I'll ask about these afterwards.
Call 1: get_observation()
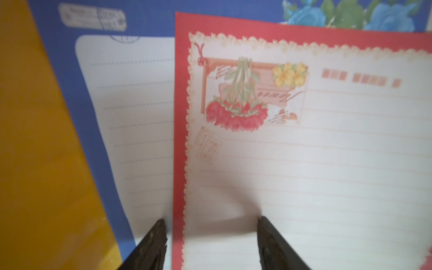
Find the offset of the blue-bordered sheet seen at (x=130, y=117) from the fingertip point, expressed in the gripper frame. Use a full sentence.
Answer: The TCP reaches the blue-bordered sheet seen at (x=130, y=117) after a tool-frame translation of 4.1 centimetres left, 6.2 centimetres up and 1.1 centimetres forward.
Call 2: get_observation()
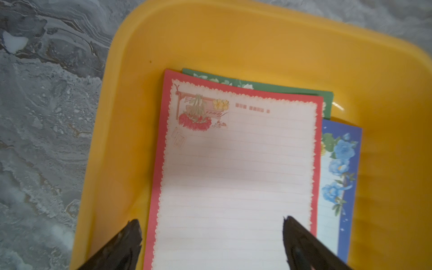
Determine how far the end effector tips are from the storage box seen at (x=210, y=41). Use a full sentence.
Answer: The distance from the fingertips to the storage box seen at (x=210, y=41) is 12.3 centimetres.
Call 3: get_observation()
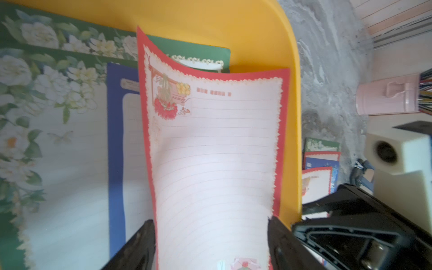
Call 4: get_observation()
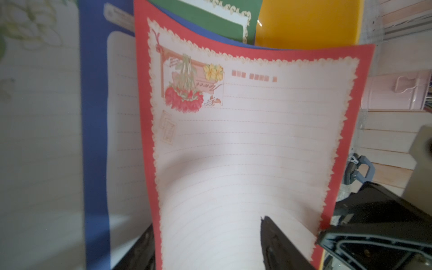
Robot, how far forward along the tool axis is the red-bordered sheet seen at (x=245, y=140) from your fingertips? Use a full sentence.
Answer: For the fingertips to be even with the red-bordered sheet seen at (x=245, y=140), the arm must advance 4.9 centimetres.
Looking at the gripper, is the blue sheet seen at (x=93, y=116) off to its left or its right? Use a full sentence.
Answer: Compared with the jaws, the blue sheet seen at (x=93, y=116) is off to the left.
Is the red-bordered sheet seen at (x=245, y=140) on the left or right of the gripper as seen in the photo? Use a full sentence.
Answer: To line up with the red-bordered sheet seen at (x=245, y=140), the gripper must shift right.
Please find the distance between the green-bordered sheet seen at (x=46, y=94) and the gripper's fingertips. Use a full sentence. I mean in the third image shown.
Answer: Measured at the fingertips, my distance to the green-bordered sheet seen at (x=46, y=94) is 13.0 centimetres.
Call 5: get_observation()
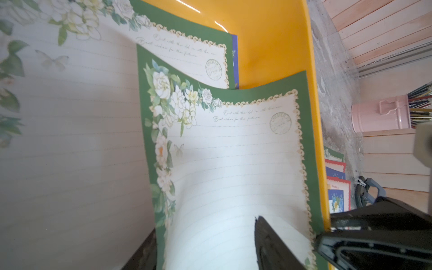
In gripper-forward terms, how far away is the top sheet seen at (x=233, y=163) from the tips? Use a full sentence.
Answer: The axial distance from the jaws to the top sheet seen at (x=233, y=163) is 5.4 centimetres.
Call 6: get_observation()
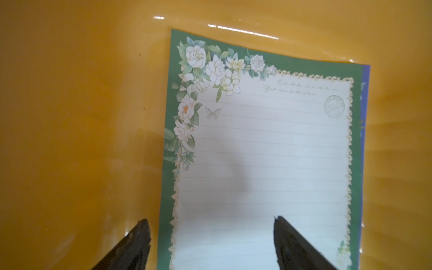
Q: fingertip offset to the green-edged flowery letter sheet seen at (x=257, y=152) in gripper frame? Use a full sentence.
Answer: The gripper-frame move from the fingertips to the green-edged flowery letter sheet seen at (x=257, y=152) is 3.5 centimetres right, 2.6 centimetres up and 3.8 centimetres forward.
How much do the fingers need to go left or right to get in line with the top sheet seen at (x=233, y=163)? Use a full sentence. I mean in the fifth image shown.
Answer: Seen from the wrist camera, the top sheet seen at (x=233, y=163) is offset from the fingertips by 2.0 centimetres right.
